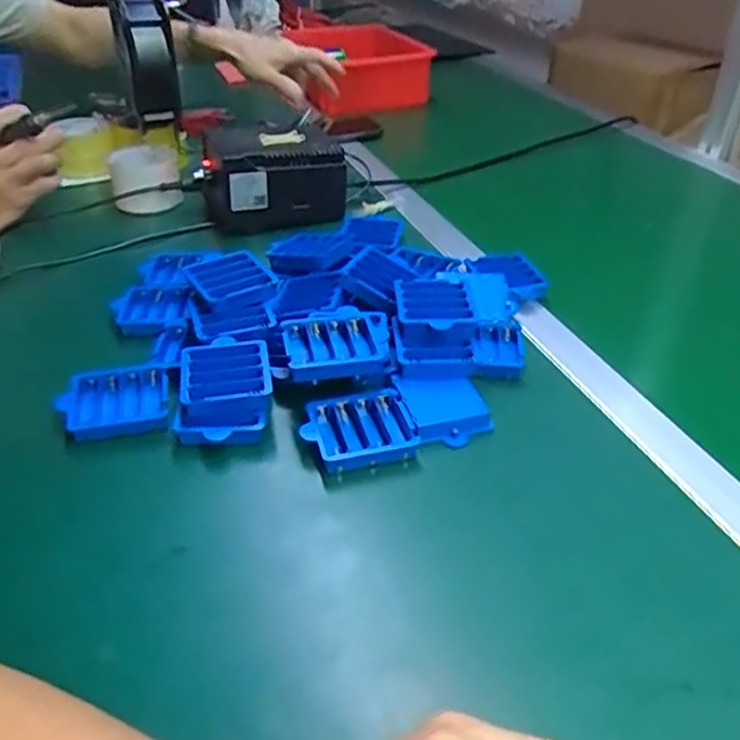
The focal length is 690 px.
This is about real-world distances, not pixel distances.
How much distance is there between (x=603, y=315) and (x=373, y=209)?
50.1 centimetres

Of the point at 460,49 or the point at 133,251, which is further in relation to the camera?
the point at 460,49

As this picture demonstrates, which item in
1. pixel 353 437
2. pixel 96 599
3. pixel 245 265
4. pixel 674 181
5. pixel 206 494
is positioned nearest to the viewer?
pixel 96 599

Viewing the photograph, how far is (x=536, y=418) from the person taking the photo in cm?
51.7

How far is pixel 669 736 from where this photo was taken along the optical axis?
0.33 meters

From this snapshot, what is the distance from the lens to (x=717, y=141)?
0.90m

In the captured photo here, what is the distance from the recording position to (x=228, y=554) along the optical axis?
40.9 cm

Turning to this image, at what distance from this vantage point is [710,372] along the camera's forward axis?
1.09 metres

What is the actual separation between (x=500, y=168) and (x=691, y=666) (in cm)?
72.9

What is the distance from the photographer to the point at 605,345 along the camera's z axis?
3.704ft

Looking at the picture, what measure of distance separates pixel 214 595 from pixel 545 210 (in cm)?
80.1

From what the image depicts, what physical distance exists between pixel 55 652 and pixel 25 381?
0.735ft

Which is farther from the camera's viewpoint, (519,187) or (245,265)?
(519,187)

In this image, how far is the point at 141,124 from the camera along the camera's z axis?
0.81 meters

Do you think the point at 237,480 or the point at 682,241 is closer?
the point at 237,480

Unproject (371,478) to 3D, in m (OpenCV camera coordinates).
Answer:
(0.001, 0.073, 0.465)

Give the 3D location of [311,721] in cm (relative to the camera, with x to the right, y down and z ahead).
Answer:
(-2.8, 16.9, 33.1)

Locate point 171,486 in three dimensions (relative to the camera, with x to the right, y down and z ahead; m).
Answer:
(-0.130, 0.076, 0.452)

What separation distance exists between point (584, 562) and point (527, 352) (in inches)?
7.17

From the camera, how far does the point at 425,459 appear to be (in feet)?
1.56

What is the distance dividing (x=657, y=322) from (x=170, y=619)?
0.94 m

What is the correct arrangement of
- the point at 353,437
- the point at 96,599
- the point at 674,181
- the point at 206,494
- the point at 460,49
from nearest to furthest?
the point at 96,599, the point at 206,494, the point at 353,437, the point at 674,181, the point at 460,49

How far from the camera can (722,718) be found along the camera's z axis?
33.3cm
